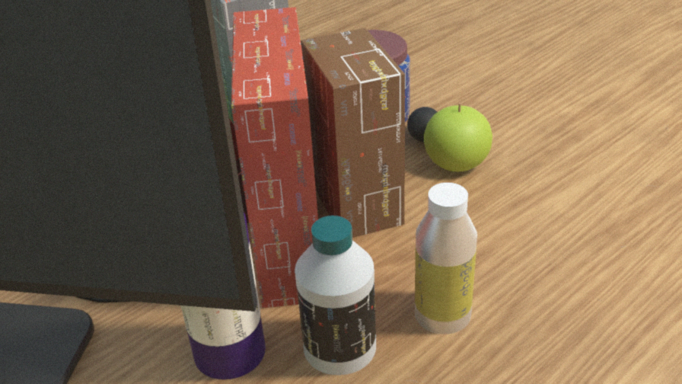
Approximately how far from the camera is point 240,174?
751 millimetres

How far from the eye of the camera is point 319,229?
0.574 m

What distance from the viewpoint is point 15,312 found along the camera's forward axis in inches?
27.09

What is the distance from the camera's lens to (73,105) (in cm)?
44.3

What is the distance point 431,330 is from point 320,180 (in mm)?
210

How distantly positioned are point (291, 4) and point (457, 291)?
27.98 inches

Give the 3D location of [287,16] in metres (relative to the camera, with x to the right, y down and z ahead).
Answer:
(-0.047, -0.153, 0.681)

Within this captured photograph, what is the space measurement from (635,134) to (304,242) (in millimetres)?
443

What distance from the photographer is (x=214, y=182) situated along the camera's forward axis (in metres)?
0.461

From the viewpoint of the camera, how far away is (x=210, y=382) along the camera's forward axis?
0.629 meters

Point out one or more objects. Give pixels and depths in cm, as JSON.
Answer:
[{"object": "bottle", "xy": [336, 299], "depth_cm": 57.7}, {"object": "box", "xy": [274, 146], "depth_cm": 59.0}]

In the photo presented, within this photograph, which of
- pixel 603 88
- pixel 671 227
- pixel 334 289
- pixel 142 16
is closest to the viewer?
pixel 142 16

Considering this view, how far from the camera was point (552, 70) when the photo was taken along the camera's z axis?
3.303 ft

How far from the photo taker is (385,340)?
655 mm

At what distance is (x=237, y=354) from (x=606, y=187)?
42.4 centimetres

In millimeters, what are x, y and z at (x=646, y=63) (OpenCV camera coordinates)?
(395, -166, 1010)

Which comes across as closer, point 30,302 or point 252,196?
point 252,196

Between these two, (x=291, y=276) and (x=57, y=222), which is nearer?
(x=57, y=222)
